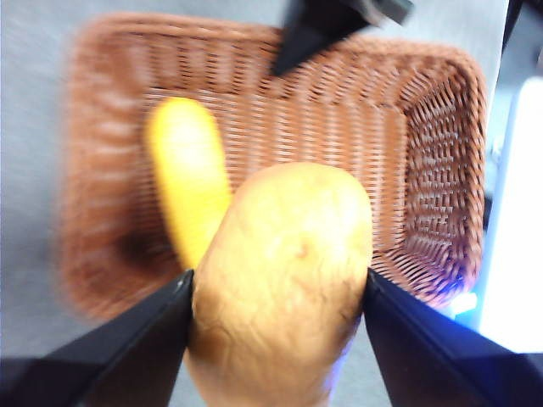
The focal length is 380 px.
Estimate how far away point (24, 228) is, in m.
0.376
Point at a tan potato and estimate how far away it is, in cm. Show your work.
Position in the image: (280, 279)
Opposite edges: (196, 272), (360, 303)
Apparent span = sqrt((360 - 196)^2 + (303 - 272)^2) = 167 px
Actual span ≈ 4.9 cm
Depth = focal length * actual span / apparent span = 380 * 4.9 / 167 = 11.1 cm
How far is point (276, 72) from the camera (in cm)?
28.1
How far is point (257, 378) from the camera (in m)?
0.104
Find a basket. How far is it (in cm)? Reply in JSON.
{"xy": [389, 112], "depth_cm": 36.4}
